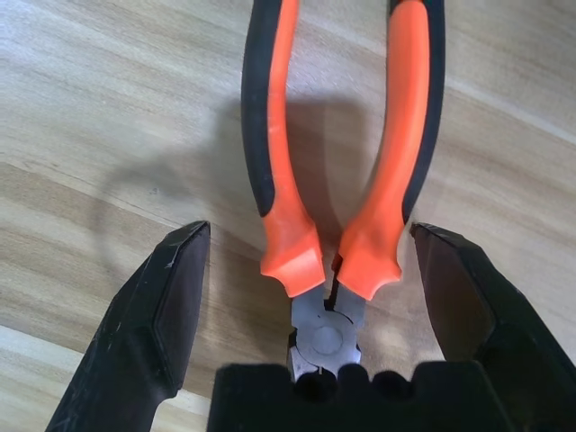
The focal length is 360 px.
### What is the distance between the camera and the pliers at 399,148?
9.9 cm

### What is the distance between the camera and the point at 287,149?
11.1 cm

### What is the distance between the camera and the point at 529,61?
10.6 cm

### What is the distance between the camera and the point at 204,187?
11.1 cm

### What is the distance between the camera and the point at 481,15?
10.4 cm

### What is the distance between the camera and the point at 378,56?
10.6 cm

